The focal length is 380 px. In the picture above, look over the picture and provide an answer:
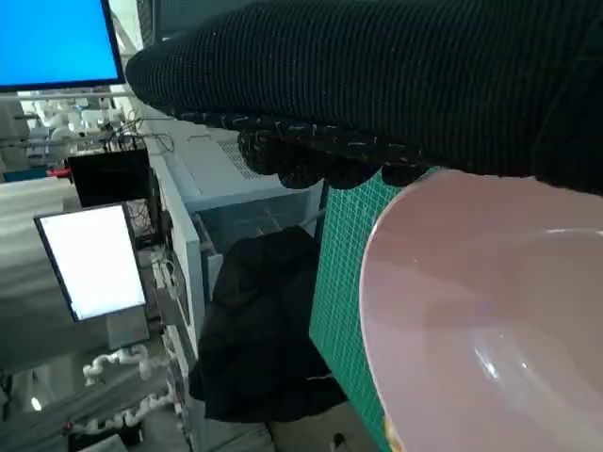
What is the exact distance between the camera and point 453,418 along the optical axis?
0.173m

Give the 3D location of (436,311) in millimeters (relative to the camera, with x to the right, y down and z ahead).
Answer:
(62, 39, 171)

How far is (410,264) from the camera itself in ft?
0.531

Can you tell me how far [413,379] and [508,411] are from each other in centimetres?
4.1

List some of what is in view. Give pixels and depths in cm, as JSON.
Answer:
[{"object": "bowl", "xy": [470, 312], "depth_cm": 16.9}]

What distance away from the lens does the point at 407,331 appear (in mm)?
176

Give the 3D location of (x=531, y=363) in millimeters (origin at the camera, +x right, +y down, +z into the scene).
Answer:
(99, 60, 162)

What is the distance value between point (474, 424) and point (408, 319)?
5.4cm

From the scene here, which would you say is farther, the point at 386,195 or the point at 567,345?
the point at 386,195

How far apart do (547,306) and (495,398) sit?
0.169 feet

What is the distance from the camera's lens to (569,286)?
13.9cm

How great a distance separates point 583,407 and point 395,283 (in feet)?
0.275

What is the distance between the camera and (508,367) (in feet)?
0.552

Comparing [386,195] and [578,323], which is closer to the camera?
[578,323]

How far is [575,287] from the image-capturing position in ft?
0.450

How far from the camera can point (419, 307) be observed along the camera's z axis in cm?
17.2

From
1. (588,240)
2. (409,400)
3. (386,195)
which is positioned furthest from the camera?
(386,195)

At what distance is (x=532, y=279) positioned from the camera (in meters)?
0.148
